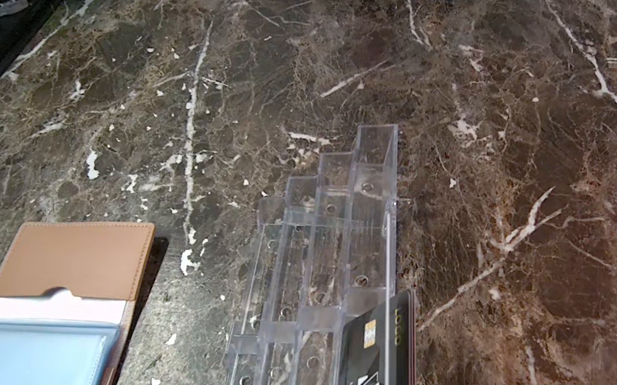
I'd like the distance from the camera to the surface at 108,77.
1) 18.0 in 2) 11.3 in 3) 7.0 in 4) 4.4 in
1
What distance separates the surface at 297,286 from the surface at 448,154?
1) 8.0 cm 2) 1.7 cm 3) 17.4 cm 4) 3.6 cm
3
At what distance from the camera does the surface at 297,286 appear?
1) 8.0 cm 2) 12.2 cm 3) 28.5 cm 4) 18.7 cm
3
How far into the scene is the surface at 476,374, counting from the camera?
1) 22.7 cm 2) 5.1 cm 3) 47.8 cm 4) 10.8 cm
1
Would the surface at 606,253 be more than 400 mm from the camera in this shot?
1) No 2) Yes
1
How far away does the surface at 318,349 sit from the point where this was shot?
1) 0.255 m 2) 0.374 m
1
